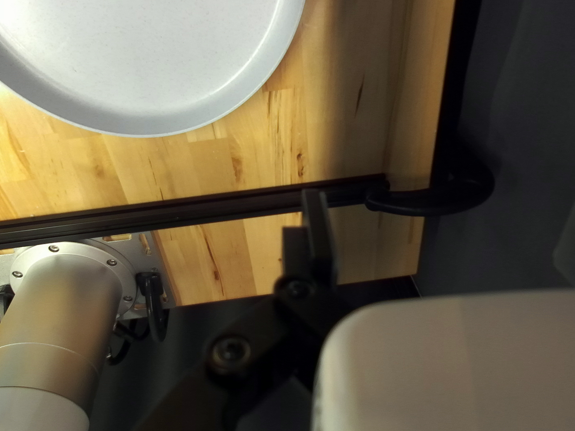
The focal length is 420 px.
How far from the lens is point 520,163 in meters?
0.409

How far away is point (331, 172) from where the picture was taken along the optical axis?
0.409 meters

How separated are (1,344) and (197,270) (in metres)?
0.192

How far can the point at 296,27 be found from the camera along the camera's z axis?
324 mm

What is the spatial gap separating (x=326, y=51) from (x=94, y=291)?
299 millimetres

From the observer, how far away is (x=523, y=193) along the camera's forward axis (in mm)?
412

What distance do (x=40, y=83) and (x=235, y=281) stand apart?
10.91 inches

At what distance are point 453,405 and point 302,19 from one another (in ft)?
1.026

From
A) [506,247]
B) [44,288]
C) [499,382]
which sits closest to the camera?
[499,382]

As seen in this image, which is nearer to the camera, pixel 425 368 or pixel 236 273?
pixel 425 368

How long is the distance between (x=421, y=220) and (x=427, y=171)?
0.062 m

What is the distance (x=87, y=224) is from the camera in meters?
0.400

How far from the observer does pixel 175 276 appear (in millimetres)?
470

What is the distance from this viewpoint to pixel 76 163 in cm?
36.9

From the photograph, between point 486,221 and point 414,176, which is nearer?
point 414,176

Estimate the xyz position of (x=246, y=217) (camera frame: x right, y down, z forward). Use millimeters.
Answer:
(-41, 2, 412)

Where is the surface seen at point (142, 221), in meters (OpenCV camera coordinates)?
(-0.138, 0.005, 0.397)

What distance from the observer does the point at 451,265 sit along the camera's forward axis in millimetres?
559

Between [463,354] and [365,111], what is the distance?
12.89 inches

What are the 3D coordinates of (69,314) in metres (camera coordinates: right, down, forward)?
(-0.190, 0.086, 0.361)

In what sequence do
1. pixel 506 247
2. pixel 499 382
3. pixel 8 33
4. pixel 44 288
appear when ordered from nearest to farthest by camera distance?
pixel 499 382, pixel 8 33, pixel 44 288, pixel 506 247

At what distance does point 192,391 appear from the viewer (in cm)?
8.7

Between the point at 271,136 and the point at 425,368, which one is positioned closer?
the point at 425,368
